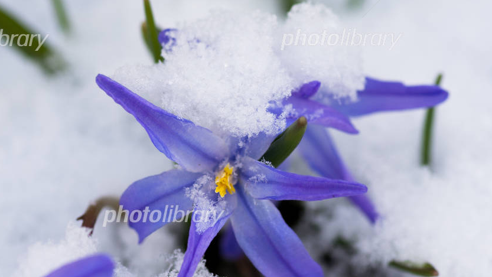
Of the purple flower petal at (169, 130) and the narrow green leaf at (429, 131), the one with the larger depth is the narrow green leaf.
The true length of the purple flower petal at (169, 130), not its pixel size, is 2 cm.
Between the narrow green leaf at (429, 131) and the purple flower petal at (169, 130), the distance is 5 cm.
